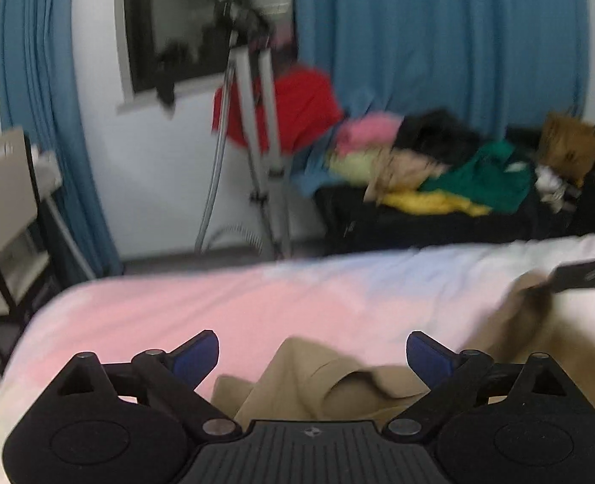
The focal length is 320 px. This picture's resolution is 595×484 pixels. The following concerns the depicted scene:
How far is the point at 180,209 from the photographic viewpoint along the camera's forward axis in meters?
1.370

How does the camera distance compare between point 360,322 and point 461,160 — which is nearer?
point 360,322

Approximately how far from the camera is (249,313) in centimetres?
24.9

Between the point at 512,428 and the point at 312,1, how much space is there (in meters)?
1.243

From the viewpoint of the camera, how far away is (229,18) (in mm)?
533

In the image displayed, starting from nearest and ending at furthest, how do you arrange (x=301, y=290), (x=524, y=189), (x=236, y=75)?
(x=301, y=290) → (x=236, y=75) → (x=524, y=189)

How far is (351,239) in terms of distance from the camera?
83.7 centimetres

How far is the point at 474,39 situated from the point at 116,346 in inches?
60.21

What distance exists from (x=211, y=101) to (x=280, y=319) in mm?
1169

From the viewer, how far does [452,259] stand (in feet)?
0.988

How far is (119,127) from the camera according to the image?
1179mm

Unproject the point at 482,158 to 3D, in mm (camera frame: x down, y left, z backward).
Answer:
(-276, -590, -873)

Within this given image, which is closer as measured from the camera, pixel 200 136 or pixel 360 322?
pixel 360 322

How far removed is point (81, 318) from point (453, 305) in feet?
1.109

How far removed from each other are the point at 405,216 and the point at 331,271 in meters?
0.555

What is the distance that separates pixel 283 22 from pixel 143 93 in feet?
2.152

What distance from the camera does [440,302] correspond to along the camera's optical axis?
0.256 metres

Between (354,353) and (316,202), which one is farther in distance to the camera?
(316,202)

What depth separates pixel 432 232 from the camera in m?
0.781

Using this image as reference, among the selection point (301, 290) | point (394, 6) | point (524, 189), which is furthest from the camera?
point (394, 6)

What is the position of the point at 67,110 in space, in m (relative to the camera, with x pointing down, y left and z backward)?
(-0.596, 1.028, -1.045)

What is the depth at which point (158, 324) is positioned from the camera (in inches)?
9.28

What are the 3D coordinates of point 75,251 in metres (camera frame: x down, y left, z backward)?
(0.028, 1.033, -1.207)
